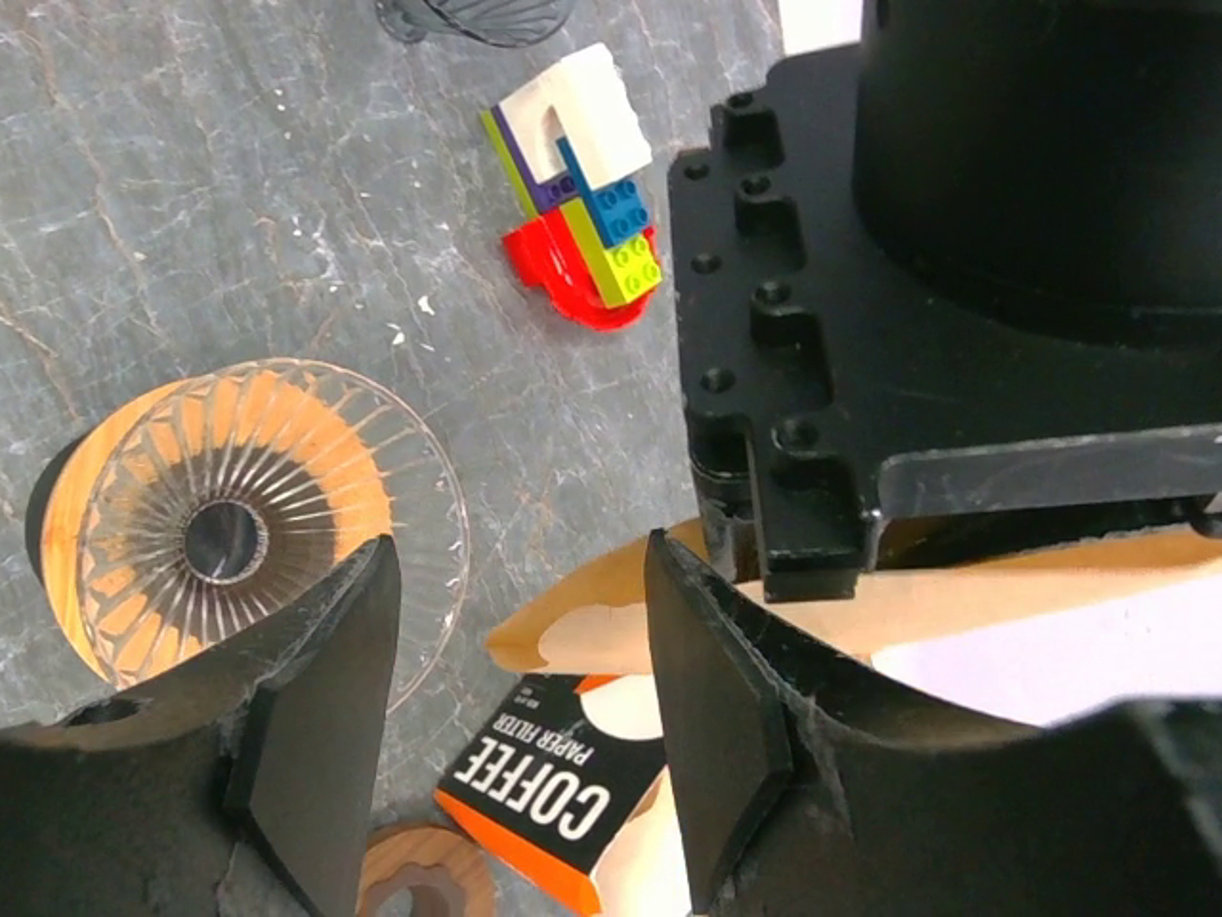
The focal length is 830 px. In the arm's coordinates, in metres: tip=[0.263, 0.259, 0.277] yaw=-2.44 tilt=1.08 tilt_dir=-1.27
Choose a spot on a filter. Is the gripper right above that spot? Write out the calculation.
Filter: at (273, 467)
Going straight down, the gripper lands at: (280, 534)
Error right in the image ~ -0.004 m
Error up in the image ~ 0.020 m
Image right, in the arm's axes = (cos(yaw), sin(yaw)) = (cos(-2.44), sin(-2.44)) = (-0.764, -0.645)
Image up, in the arm's axes = (-sin(yaw), cos(yaw)) = (0.645, -0.764)
Move = error right * image right + error up * image up = -0.004 * (-0.764, -0.645) + 0.020 * (0.645, -0.764) = (0.016, -0.013) m
Goal = tip + move = (0.263, 0.259) + (0.016, -0.013) = (0.279, 0.246) m
Distance to move = sqrt(0.016**2 + (-0.013)**2) = 0.021 m
Lined up (within 0.02 m)? 0.021 >= 0.02, so no
